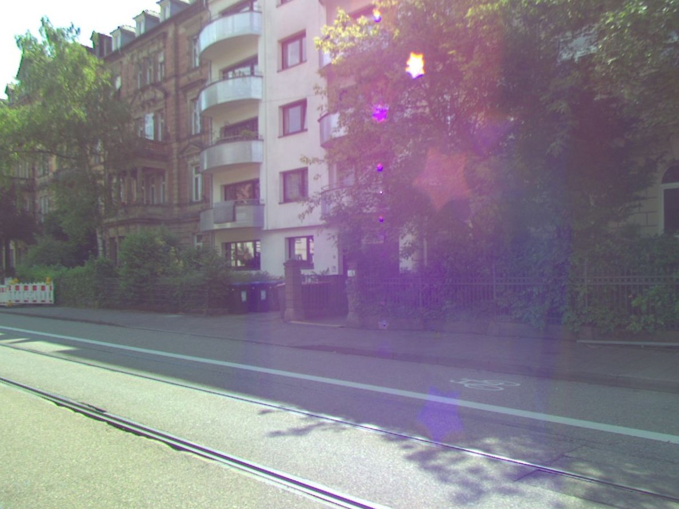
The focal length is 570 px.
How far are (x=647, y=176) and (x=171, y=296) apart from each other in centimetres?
1666

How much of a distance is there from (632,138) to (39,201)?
4808 centimetres

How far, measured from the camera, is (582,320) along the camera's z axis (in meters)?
10.5

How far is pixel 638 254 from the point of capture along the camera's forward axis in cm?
1005

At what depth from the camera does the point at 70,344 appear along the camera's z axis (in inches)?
519

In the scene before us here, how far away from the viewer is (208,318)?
19.4 m

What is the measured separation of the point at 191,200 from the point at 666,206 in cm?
2383

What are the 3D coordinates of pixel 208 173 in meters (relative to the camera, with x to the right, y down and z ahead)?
(-6.49, -3.89, 29.12)

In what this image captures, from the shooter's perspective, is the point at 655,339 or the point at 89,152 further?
the point at 89,152

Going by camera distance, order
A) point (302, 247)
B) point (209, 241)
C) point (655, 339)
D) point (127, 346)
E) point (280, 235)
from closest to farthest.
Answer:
1. point (655, 339)
2. point (127, 346)
3. point (280, 235)
4. point (302, 247)
5. point (209, 241)

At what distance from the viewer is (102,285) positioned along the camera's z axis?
25.7 m

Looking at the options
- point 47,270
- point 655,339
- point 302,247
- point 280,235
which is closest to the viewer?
point 655,339

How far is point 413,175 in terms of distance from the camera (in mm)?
11794

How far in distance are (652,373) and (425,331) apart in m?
5.94

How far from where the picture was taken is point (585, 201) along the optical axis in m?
10.5

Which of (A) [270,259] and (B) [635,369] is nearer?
(B) [635,369]

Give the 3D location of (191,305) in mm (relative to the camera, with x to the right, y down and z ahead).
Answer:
(-5158, 1758, 20484)

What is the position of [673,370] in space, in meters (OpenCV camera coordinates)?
(4.72, 1.59, 7.76)

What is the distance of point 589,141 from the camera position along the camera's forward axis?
9664 millimetres

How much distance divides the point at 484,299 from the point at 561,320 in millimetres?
1768

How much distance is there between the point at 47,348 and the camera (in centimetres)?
1254

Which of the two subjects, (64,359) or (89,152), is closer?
(64,359)

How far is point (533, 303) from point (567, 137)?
3330 mm
